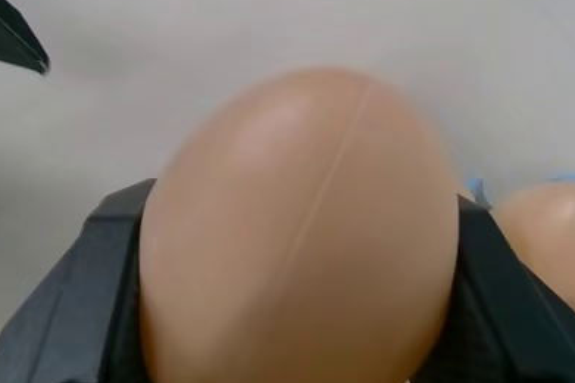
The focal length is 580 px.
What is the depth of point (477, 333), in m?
0.062
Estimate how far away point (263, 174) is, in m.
0.064
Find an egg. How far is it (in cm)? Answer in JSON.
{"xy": [299, 229], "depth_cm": 6.0}
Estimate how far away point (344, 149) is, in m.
0.064
